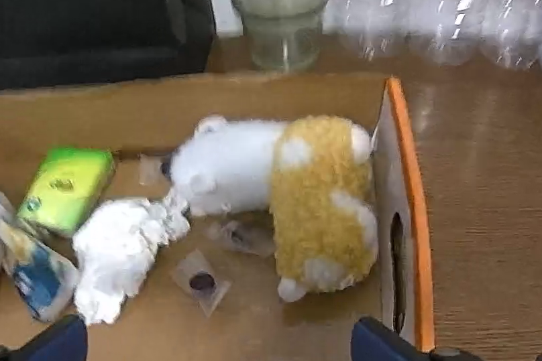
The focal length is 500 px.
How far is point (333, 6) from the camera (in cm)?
36.8
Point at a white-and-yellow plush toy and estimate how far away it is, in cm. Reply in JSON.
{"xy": [286, 193], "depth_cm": 26.9}
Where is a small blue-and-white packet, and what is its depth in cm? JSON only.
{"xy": [38, 273], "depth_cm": 28.4}
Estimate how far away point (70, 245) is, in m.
0.323
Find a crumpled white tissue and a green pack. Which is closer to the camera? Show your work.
Crumpled white tissue: pixel (119, 253), depth ≈ 28.5 cm
Green pack: pixel (68, 186), depth ≈ 33.0 cm
Depths: 28.5 < 33.0
Closer: crumpled white tissue
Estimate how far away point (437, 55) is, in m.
0.386
